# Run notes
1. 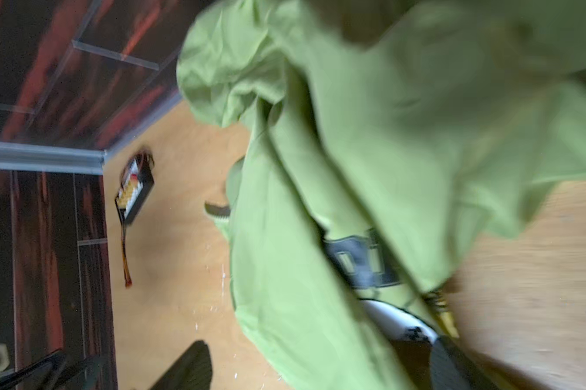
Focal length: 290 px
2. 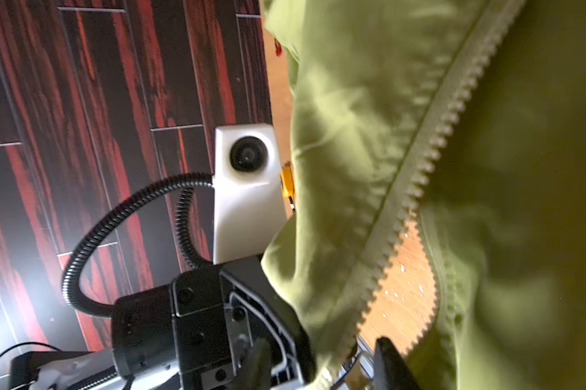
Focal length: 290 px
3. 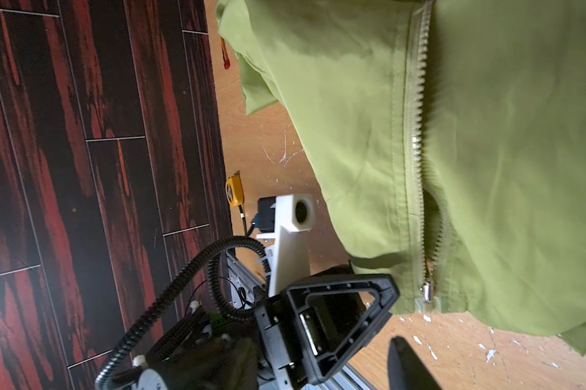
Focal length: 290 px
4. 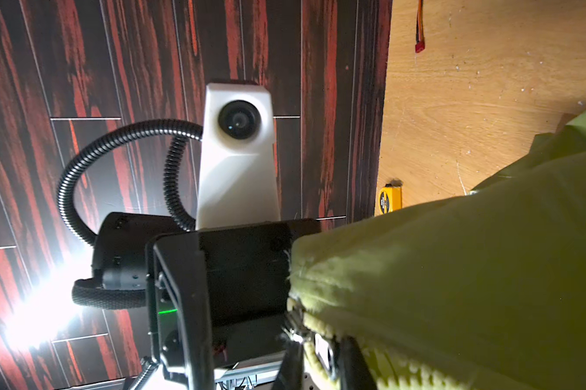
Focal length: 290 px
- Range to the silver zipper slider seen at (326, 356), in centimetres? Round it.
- 9 centimeters.
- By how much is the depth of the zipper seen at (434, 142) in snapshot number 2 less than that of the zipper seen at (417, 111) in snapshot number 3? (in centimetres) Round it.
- 7 centimeters.
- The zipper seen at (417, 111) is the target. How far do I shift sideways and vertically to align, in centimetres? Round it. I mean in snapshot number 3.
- Right: 5 centimeters; up: 5 centimeters.
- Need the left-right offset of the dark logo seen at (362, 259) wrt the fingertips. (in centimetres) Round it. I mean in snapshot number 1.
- Right: 3 centimeters.
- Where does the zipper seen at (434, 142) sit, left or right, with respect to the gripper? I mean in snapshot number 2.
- Right.
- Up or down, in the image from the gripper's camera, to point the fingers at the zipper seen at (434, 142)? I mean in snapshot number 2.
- Up.
